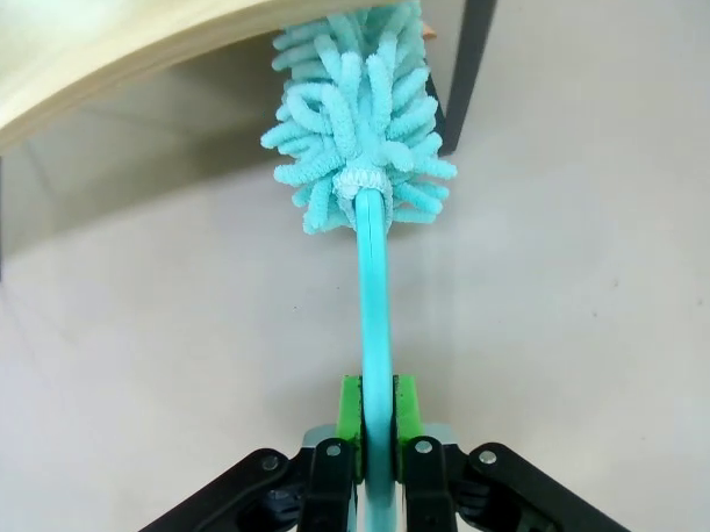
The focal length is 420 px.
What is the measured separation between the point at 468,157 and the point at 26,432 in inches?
16.98

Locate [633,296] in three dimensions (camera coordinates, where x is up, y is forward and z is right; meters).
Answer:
(-0.020, 0.238, 0.188)

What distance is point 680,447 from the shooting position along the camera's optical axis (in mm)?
225

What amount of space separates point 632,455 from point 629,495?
34 millimetres

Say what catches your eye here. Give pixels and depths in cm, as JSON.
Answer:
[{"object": "teal duster", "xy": [375, 279], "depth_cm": 13.0}]

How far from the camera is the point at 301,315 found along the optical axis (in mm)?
258

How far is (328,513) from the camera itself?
8.1 cm

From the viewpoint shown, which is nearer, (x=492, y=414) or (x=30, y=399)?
(x=492, y=414)

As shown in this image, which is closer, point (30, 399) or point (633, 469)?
point (633, 469)

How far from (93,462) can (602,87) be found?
1.594 ft

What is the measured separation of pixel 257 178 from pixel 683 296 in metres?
0.31

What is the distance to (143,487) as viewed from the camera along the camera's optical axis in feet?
0.85

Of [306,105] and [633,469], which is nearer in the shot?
[306,105]

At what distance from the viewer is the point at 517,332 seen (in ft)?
0.80

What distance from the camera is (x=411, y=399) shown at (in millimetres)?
124

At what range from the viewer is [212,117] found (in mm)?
274

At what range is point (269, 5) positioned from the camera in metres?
0.10

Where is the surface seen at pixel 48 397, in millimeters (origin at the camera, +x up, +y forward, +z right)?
(-109, 273, -258)
